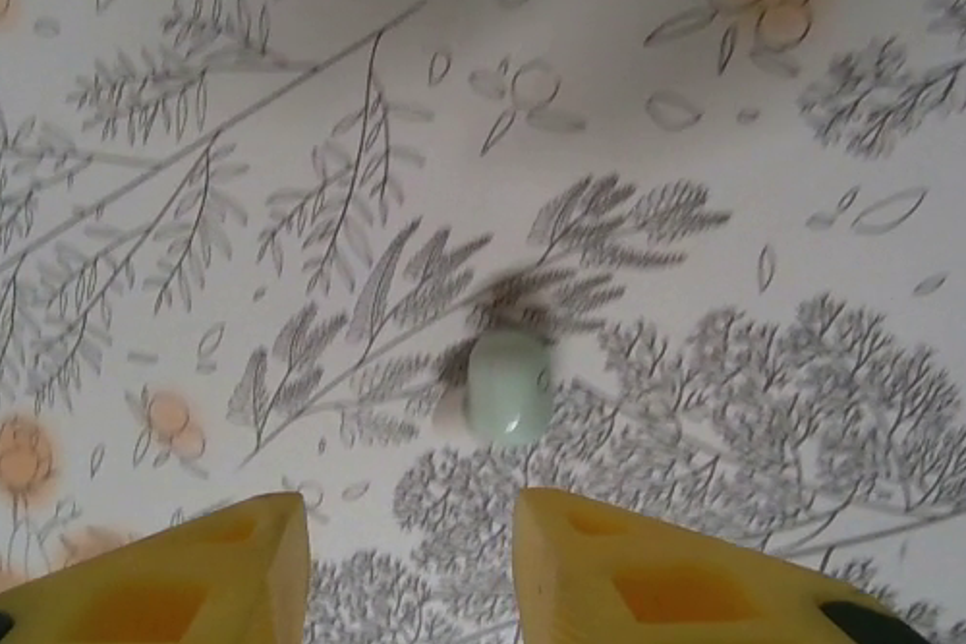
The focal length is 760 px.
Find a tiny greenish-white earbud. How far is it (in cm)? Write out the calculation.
Location: (509, 389)
Endpoints: (507, 327), (507, 449)
Apparent size = 449 - 327 = 122 px
Real size: about 2.2 cm
Distance from the camera = focal length * real size / apparent size = 760 * 2.2 / 122 = 13.7 cm
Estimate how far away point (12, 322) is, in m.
0.176
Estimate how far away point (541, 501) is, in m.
0.085
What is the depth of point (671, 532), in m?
0.077
